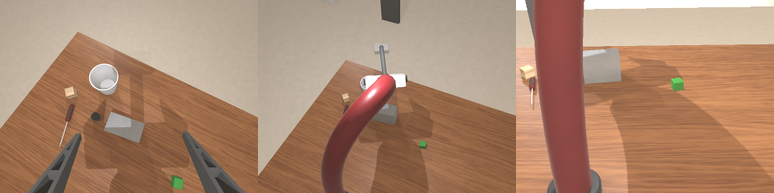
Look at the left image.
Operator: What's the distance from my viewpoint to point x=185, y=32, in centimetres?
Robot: 171.7 centimetres
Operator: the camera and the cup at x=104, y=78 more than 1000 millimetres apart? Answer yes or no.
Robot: No
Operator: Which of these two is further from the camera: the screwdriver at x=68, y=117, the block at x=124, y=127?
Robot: The screwdriver
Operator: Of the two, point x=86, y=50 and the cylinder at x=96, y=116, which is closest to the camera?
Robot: The cylinder at x=96, y=116
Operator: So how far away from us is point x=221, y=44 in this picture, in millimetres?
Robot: 1666 millimetres
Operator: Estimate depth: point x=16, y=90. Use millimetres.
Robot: 1478 millimetres
